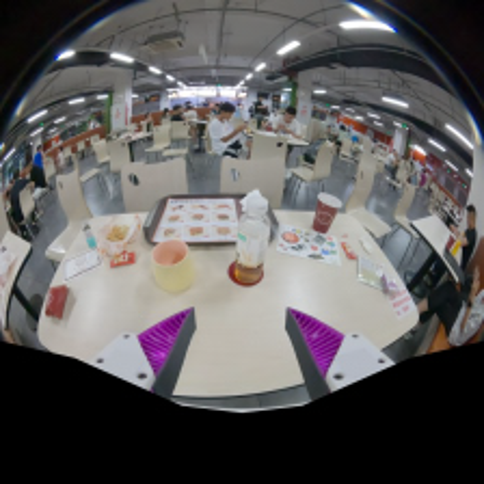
The cup at (167, 271) and the bottle at (253, 227) sit about 7.7 inches from each other.
The estimated width of the bottle at (253, 227) is 2.3 inches.
The cup at (167, 271) has a depth from the camera of 14.4 inches.
